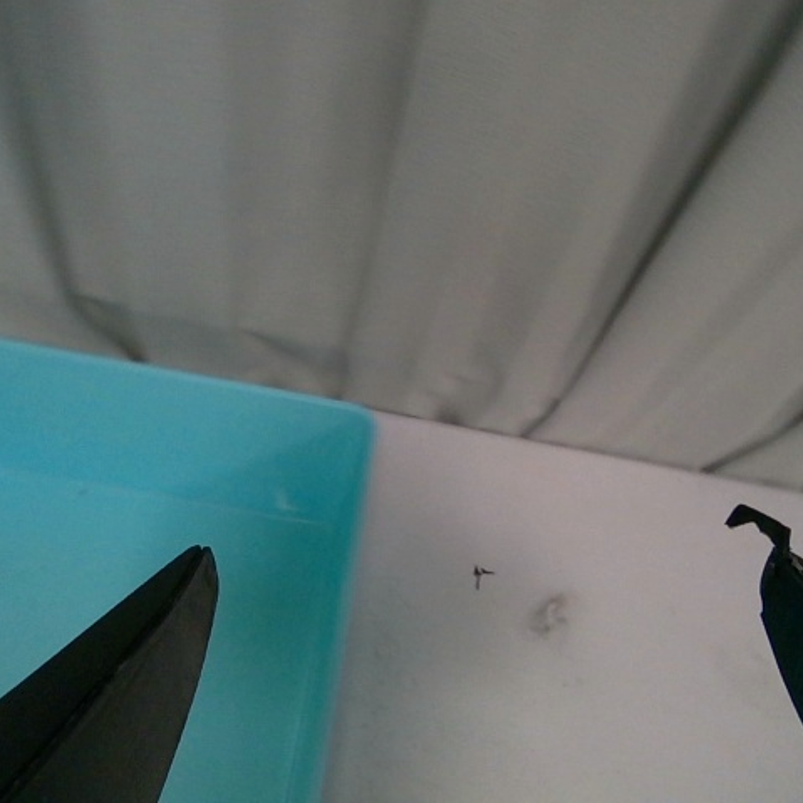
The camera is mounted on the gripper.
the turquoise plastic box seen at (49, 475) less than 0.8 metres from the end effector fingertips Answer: yes
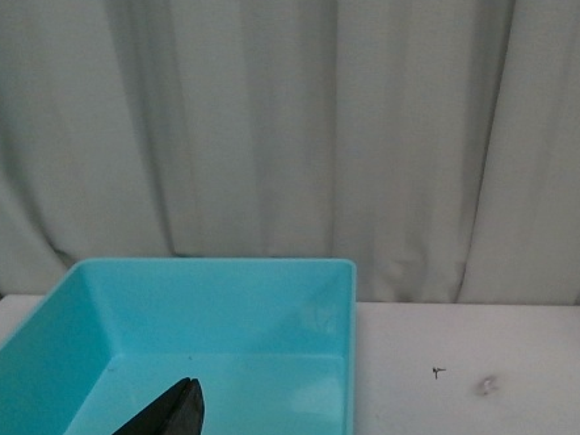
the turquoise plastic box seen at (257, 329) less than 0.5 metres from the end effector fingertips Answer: yes
